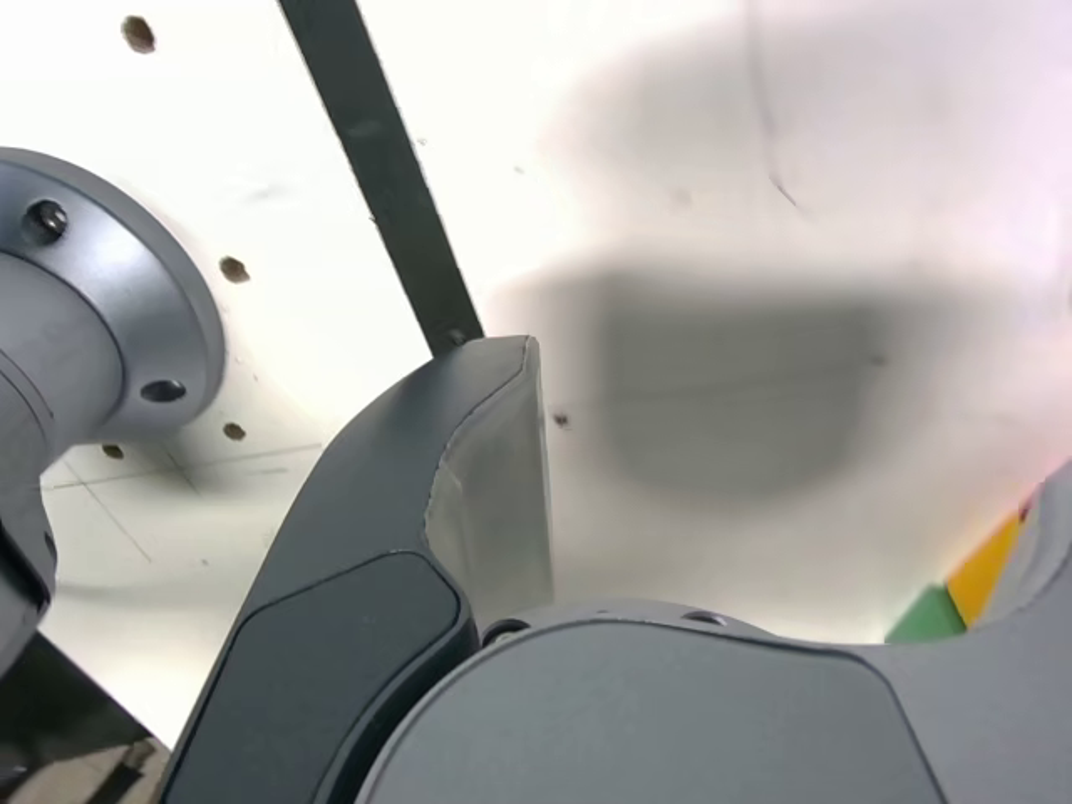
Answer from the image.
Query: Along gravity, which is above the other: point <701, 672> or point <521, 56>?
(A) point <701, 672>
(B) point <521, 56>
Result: (A)
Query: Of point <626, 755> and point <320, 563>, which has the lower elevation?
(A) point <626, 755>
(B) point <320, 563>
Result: (B)
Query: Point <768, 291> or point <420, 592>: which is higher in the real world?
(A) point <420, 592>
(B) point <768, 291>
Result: (A)
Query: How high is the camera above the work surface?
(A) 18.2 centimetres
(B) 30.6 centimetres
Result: (A)
